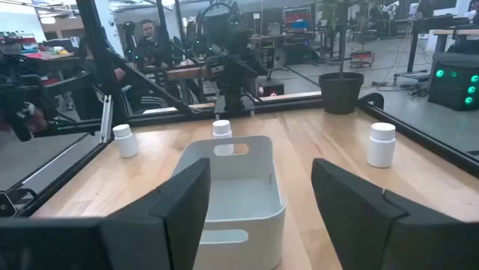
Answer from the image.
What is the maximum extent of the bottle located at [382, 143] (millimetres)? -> It's 78 millimetres long.
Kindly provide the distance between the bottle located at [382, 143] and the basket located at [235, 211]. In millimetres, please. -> Just about 269 millimetres.
